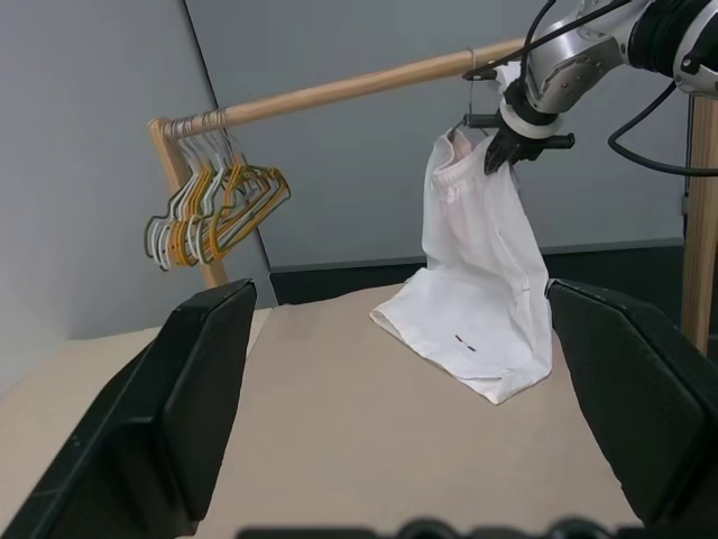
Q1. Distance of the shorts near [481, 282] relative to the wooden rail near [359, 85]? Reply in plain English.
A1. The shorts near [481, 282] lie at a distance from the wooden rail near [359, 85] of about 31.9 centimeters.

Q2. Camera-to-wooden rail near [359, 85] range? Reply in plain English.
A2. The photo places the wooden rail near [359, 85] at a depth of 61.0 centimeters.

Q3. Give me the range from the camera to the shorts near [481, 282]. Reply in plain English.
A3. From where the picture was taken, the shorts near [481, 282] are about 59.6 centimeters away.

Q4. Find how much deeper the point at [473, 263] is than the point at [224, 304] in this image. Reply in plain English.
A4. With the point at [224, 304] set to zero depth, the point at [473, 263] sits at 50.4 centimeters.

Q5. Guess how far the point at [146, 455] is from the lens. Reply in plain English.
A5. The scene depth at the point at [146, 455] is 6.2 centimeters.

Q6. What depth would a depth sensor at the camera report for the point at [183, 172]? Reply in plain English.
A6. The photo places the point at [183, 172] at a depth of 68.9 centimeters.

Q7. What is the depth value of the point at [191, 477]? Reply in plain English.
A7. In this image, the depth of the point at [191, 477] is roughly 6.7 centimeters.

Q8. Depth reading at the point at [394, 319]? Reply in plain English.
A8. Measured from the camera, the point at [394, 319] is 60.3 centimeters away.

